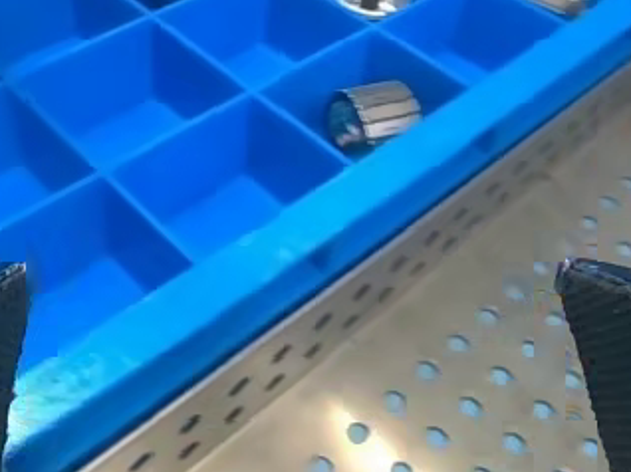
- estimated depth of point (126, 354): 16.4 centimeters
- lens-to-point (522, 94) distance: 24.2 centimeters
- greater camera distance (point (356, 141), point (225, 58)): point (225, 58)
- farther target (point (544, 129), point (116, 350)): point (544, 129)
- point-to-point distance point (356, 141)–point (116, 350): 12.6 centimeters
